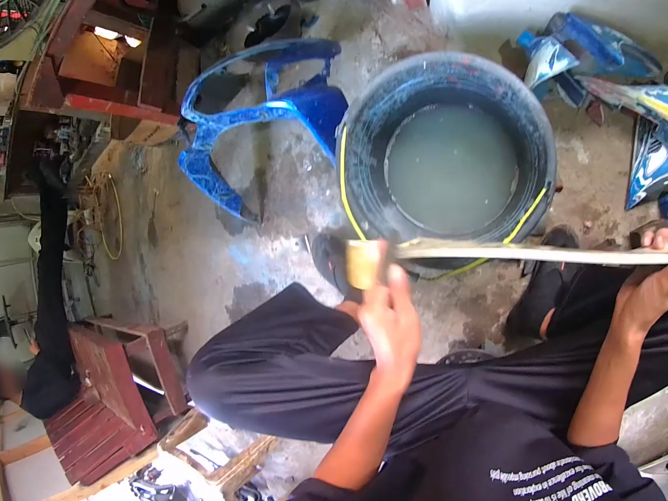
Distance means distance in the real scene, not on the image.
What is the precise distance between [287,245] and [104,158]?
156.8 centimetres

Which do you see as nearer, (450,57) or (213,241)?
(450,57)

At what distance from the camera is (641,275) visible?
0.17 meters

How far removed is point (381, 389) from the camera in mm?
326

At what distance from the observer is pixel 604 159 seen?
433 millimetres

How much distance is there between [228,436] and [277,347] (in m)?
1.12

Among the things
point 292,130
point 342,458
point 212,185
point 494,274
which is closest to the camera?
point 342,458

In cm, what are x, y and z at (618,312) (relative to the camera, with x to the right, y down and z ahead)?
(28.2, 6.5, 19.1)

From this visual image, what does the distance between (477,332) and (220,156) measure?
3.161ft

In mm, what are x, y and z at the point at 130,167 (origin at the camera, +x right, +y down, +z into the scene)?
(-1078, -423, 1253)

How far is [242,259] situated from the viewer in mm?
941

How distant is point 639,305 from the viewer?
6.17 inches

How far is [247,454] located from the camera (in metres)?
0.70

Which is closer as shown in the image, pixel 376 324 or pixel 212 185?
pixel 376 324

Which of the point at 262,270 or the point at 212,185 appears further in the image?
the point at 262,270

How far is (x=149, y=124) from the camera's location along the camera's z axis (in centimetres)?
74.3

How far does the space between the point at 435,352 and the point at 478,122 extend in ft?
1.78

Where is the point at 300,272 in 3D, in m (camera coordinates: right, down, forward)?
(-0.096, 0.061, 0.845)

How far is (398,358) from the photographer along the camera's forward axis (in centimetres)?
31.9

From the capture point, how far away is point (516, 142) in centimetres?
43.2

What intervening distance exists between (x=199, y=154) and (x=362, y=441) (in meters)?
0.65

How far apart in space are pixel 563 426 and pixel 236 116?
745mm

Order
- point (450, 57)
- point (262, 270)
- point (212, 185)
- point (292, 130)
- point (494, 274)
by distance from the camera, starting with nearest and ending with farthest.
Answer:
point (450, 57)
point (494, 274)
point (212, 185)
point (292, 130)
point (262, 270)
